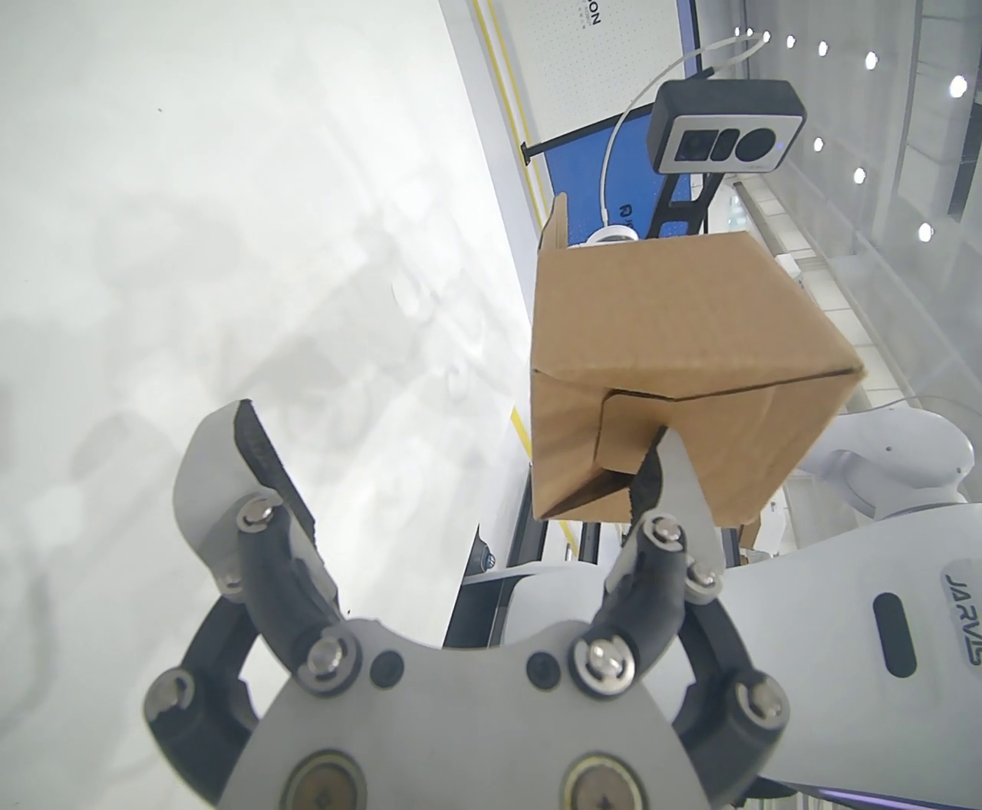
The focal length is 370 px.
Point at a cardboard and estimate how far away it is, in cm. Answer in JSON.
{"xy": [693, 336], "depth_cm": 10.1}
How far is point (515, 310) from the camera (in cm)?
64.6
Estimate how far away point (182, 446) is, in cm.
17.7
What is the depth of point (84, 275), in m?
0.14
